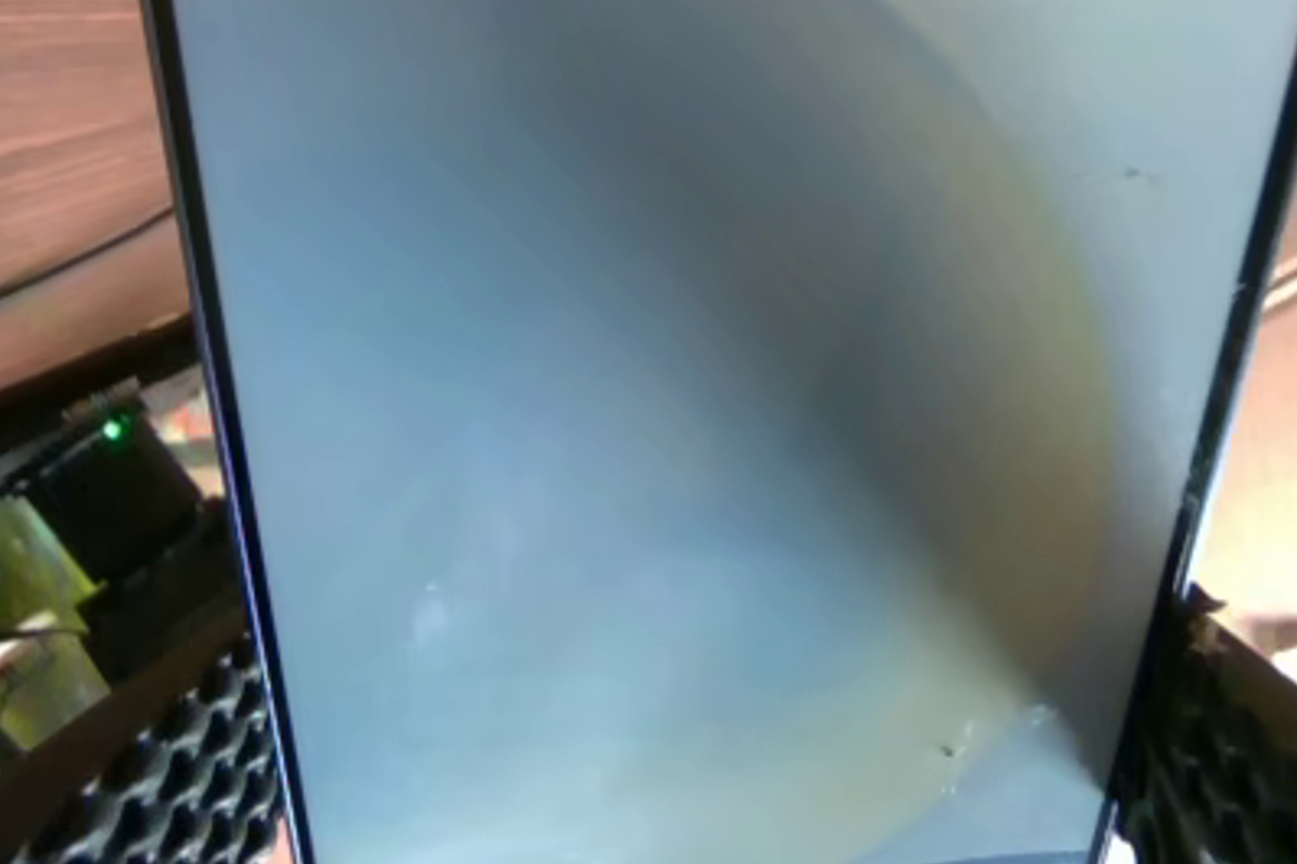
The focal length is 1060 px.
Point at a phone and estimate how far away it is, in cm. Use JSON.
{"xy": [741, 34], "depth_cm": 6.8}
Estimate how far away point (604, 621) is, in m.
0.086
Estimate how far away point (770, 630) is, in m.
0.086
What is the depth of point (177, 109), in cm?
7.1
